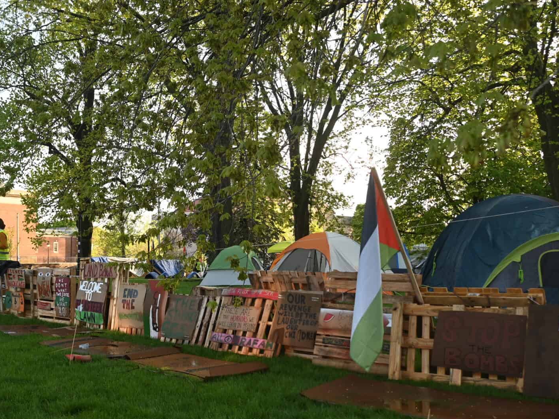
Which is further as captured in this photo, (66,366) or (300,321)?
(300,321)

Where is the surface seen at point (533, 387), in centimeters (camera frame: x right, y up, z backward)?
(311, -221, -723)

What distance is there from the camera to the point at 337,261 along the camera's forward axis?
59.9ft

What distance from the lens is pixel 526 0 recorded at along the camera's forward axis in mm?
3780

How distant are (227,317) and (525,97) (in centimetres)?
728

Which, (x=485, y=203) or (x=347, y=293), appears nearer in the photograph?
(x=347, y=293)

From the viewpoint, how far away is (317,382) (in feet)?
25.0

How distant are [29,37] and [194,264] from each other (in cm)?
621

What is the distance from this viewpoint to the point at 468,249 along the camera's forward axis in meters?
13.3

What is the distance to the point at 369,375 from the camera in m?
8.16

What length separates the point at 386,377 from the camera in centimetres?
809

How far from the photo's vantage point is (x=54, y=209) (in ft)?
71.5

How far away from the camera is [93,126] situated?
6.73 metres

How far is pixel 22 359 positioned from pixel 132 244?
429cm

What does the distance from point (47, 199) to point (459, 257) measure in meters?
14.2

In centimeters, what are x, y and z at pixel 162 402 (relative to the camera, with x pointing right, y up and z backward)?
(-136, -224, -629)

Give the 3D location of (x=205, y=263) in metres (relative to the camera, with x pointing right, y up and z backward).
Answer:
(-0.83, -0.61, -6.18)

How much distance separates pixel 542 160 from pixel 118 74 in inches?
728

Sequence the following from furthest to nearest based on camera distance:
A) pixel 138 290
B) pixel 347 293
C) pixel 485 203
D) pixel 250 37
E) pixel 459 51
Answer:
1. pixel 485 203
2. pixel 138 290
3. pixel 347 293
4. pixel 250 37
5. pixel 459 51

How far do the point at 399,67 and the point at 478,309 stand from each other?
16.0ft

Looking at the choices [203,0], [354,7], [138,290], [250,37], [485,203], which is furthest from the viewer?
[485,203]

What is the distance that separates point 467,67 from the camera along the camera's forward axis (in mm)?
13534
